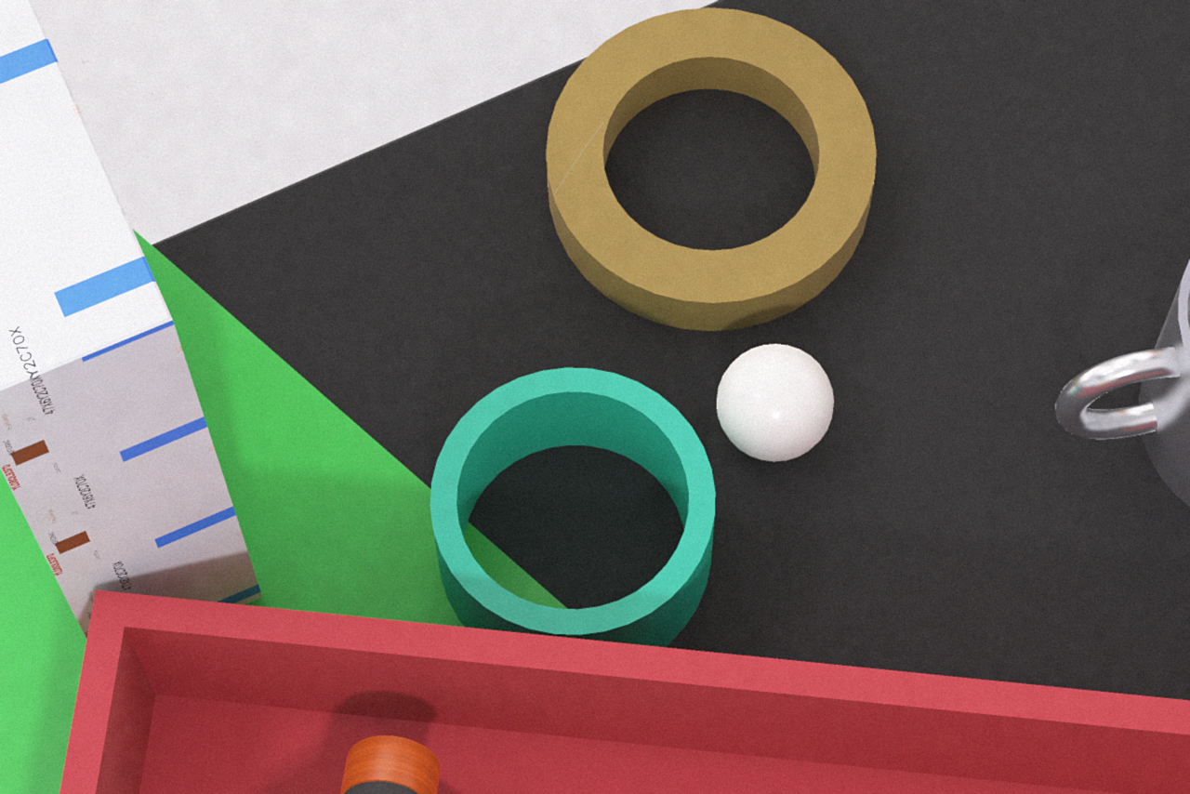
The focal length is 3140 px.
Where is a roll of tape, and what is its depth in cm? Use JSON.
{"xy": [736, 66], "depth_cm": 111.9}
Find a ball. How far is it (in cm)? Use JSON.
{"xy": [774, 403], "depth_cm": 104.8}
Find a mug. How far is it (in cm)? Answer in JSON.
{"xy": [1156, 397], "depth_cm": 105.5}
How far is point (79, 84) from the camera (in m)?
1.86
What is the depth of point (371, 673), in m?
1.00
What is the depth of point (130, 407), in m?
0.89
